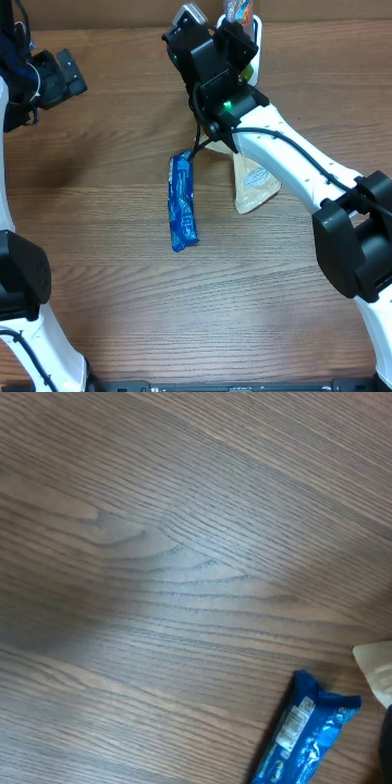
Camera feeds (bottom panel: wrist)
Is it a move to the right to line the TCP up with the bar seen at (305, 741)? Format: JSON
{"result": true}

Tell me whether the jaws would still fall short of the bar seen at (305, 741) once pushed 30 cm along their axis. Format: JSON
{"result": false}

Operator here: in the gripper camera, should I jog up or down to aim at the bar seen at (305, 741)? Format: JSON
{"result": "down"}

